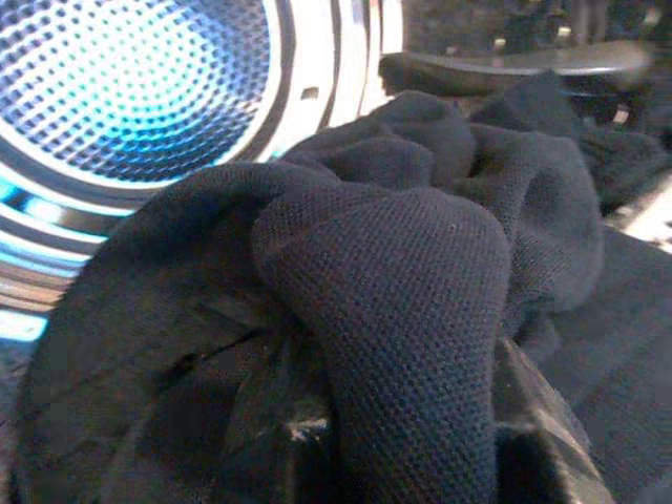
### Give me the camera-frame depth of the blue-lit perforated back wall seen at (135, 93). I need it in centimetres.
~45 centimetres.

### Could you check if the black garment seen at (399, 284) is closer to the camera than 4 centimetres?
No.

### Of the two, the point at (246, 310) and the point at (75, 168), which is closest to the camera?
The point at (246, 310).

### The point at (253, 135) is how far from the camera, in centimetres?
~52 centimetres.

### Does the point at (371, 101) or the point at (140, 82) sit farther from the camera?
The point at (371, 101).

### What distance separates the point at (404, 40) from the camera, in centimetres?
~52 centimetres.

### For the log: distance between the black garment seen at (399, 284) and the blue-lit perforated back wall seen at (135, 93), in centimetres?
~49 centimetres.

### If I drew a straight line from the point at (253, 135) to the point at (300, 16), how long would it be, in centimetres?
~15 centimetres.

